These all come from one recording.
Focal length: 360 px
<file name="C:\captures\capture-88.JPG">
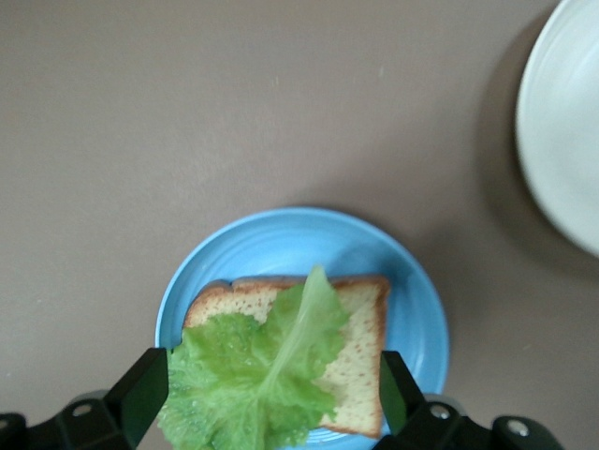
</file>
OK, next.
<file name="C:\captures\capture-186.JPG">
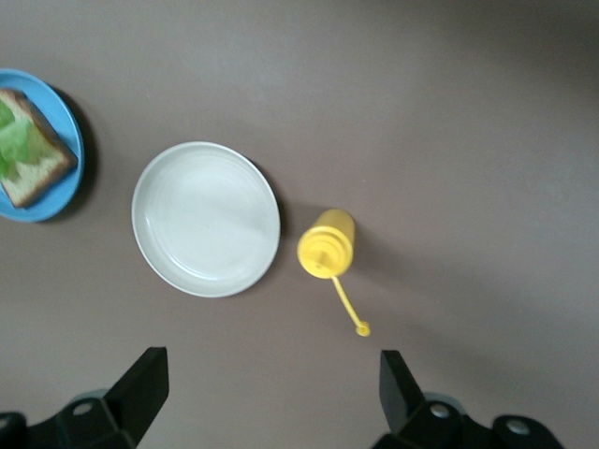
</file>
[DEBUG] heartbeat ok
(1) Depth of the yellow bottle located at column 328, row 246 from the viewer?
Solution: Around 11.9 in
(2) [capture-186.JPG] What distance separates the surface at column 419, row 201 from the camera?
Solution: Around 16.8 in
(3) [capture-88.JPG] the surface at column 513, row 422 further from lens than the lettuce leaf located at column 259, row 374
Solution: No
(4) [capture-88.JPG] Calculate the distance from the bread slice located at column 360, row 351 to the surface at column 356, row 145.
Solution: Around 5.4 in
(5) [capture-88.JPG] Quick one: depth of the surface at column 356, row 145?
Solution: Around 9.5 in
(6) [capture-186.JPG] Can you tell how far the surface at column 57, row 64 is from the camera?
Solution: Around 18.8 in
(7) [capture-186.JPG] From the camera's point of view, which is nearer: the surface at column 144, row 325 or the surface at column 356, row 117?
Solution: The surface at column 356, row 117
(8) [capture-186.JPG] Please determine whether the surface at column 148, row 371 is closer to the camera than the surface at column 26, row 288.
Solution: Yes
